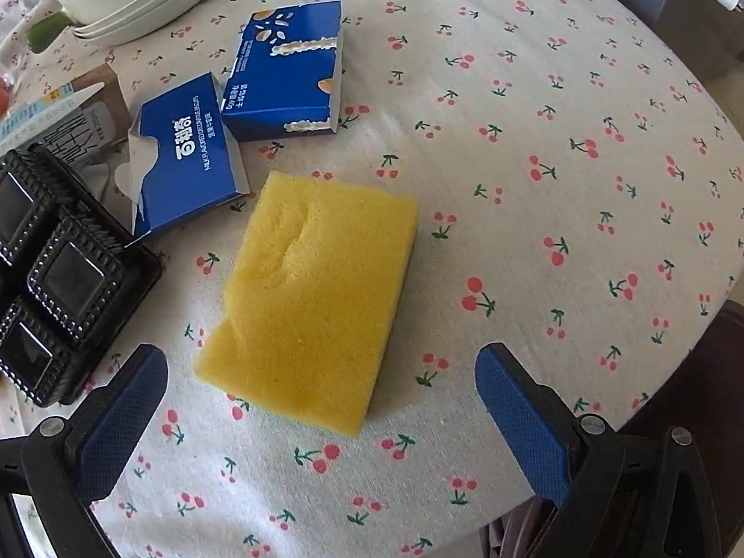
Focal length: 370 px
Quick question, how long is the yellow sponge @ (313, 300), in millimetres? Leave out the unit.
86
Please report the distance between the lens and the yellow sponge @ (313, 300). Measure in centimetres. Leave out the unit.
12.3
